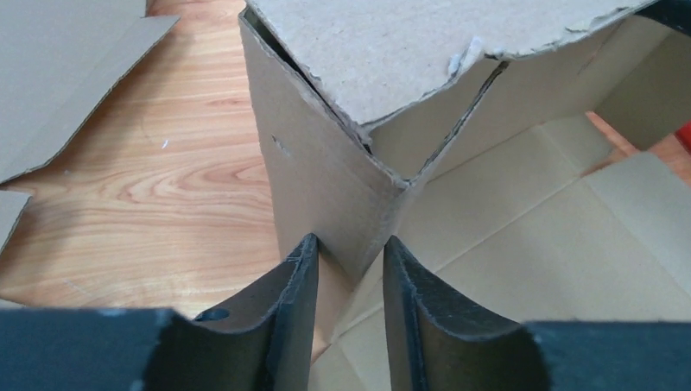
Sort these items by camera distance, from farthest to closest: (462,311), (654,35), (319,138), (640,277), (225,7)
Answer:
(225,7)
(640,277)
(654,35)
(319,138)
(462,311)

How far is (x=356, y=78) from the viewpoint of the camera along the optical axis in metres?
0.087

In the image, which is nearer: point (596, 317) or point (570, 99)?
point (596, 317)

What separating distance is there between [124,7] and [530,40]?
357mm

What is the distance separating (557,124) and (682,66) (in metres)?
0.091

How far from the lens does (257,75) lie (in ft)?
0.376

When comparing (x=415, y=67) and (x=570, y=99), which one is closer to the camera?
(x=415, y=67)

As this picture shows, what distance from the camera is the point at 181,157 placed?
0.891ft

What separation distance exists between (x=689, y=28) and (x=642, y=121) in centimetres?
25.8

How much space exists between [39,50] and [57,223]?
0.150 meters

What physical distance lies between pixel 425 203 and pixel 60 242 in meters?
0.242

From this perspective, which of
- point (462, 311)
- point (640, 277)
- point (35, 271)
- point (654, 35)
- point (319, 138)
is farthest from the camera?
point (640, 277)

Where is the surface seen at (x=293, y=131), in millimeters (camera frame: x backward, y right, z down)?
(-115, -16, -20)

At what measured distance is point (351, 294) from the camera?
152mm

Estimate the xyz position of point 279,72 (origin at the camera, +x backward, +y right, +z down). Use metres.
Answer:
(-0.100, -0.018, -0.033)

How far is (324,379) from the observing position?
21.9cm

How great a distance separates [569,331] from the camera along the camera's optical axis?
32 mm

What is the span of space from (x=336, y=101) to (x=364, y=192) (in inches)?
0.99

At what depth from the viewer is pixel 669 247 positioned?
0.957 ft

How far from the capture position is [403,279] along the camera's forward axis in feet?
0.321

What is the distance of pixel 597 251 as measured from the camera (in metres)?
0.281

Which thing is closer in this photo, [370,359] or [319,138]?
[319,138]

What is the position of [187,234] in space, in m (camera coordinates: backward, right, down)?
(-0.247, -0.104, 0.026)
